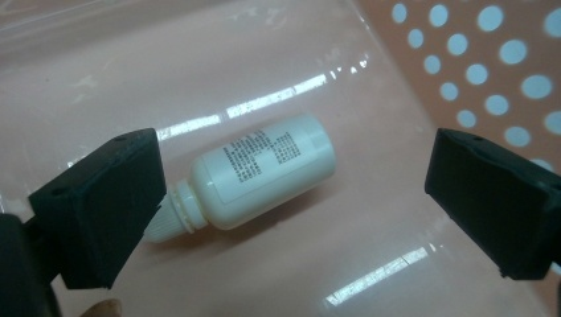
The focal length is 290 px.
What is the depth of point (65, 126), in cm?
12.4
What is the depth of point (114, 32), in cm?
13.5
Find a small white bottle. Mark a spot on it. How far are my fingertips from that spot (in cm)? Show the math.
Where the fingertips would meet: pixel (293, 146), depth ≈ 10.8 cm
Small white bottle: pixel (254, 173), depth ≈ 10.1 cm
Ahead = object depth − fingertip depth = 10.1 − 10.8 = -0.7 cm
Right of the fingertips ≈ -1.4 cm
Down from the fingertips ≈ 1.0 cm
Total distance = √(ahead² + right² + down²) = √((-0.7)² + (-1.4)² + 1.0²) = 1.9 cm
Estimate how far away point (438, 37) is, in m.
0.127
